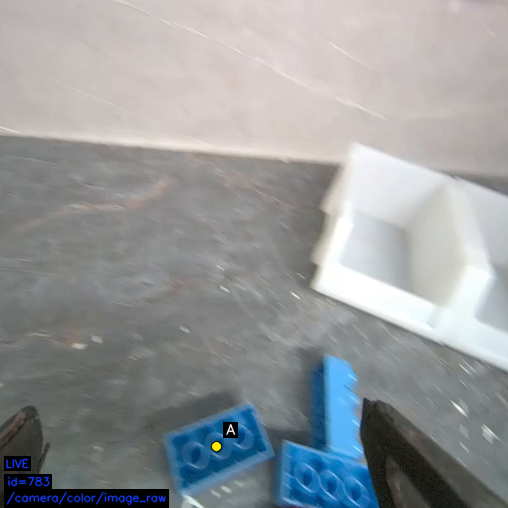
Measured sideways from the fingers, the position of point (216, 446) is 0.8 cm to the right.
